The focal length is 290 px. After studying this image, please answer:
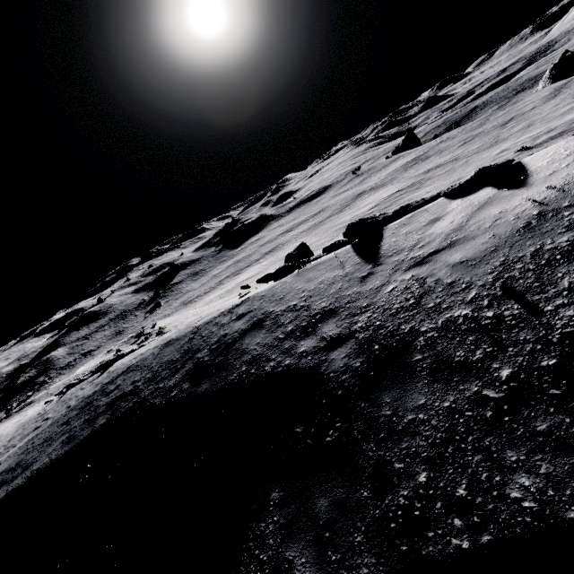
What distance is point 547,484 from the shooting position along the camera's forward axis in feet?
7.30

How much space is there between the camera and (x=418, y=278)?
16.7 ft

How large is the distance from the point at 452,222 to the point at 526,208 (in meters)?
1.54

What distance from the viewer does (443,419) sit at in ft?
10.0

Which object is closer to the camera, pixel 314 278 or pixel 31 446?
pixel 314 278

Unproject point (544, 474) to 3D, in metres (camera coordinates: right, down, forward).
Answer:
(2.04, 1.49, 2.27)

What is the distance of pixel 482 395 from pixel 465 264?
230 cm

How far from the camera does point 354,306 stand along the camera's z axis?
5789 mm

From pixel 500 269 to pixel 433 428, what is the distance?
2442 mm

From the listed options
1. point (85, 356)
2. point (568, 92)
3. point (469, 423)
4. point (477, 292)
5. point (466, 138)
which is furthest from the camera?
point (85, 356)

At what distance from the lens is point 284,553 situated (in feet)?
10.6

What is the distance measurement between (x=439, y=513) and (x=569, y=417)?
1380 millimetres

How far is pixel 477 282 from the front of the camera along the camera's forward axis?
409cm

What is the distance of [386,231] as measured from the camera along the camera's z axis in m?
7.90

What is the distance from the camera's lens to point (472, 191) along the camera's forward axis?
6859 millimetres

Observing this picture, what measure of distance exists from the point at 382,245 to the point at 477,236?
257cm

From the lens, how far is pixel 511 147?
132 ft

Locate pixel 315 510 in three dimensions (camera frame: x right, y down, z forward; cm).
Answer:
(33, 259, 332)

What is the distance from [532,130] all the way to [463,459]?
5885 centimetres

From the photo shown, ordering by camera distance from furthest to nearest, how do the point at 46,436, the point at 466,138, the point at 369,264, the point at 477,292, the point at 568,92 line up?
the point at 466,138
the point at 568,92
the point at 46,436
the point at 369,264
the point at 477,292

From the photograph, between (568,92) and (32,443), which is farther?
(568,92)

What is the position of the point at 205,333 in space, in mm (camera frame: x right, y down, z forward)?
(-2587, 1472, 9148)
